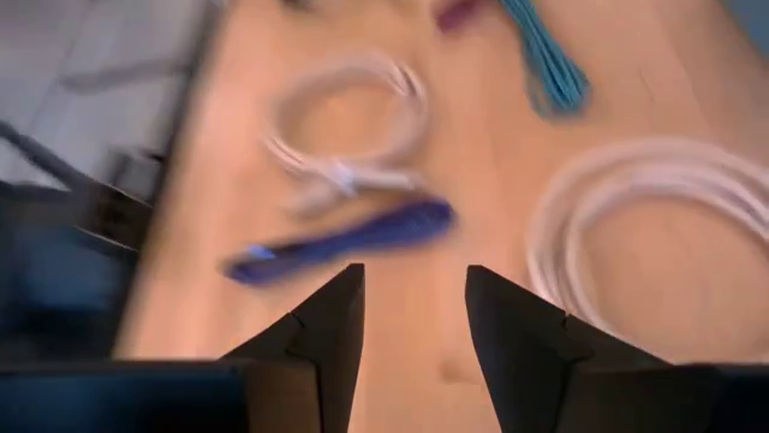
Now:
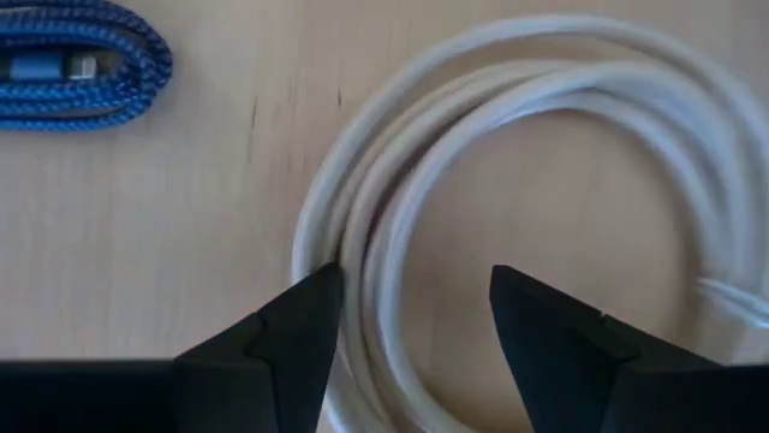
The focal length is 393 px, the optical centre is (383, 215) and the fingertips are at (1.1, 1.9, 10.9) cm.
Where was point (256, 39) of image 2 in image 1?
[483, 200]
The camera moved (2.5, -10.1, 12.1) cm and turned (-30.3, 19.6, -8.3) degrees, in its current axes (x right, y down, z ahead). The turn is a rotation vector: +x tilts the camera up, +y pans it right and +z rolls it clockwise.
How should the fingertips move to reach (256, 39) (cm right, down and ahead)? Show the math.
Match in image 1: (483, 200)
Lens distortion: small
With the camera's turn undone = (483, 200) rotated by (30.3, -19.6, 8.3) degrees = (367, -25)
Parallax in x = 367 - 256 = 111 px
Pixels from centre = 367 - 383 = -16 px
Depth = (focal length * move right - pixels from centre * move ahead) / parallax = (393 * 2.5 - (-16) * 12.1) / 111 = (982.5 - (-193.6)) / 111 = 1176.1 / 111 = 10.6 cm
Right of the camera = (x - centre x) * depth / focal length = (256 - 383) * 10.6 / 393 = -3.4 cm
Down from the camera = (y - centre y) * depth / focal length = (39 - 215) * 10.6 / 393 = -4.7 cm
Offset = (right, down, depth) - fingertips = (-3.4, -4.7, 10.6) - (1.1, 1.9, 10.9) = (-4.5, -6.6, -0.3) cm
Between the fingers? no
